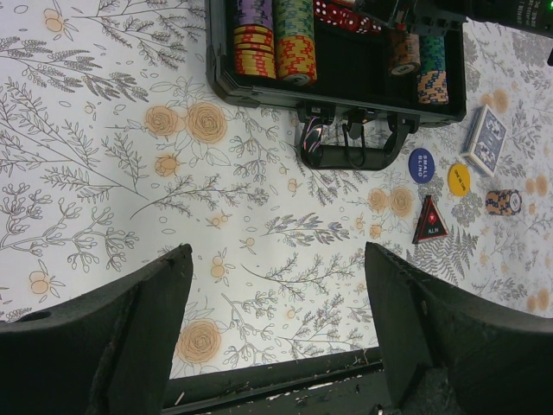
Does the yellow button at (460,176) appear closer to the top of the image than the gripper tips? yep
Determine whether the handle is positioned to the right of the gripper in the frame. yep
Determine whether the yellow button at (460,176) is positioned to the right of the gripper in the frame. yep
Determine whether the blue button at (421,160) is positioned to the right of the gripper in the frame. yep
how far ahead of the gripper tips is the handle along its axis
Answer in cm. around 18.8 cm
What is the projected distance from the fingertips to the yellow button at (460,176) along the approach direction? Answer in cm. around 27.1 cm
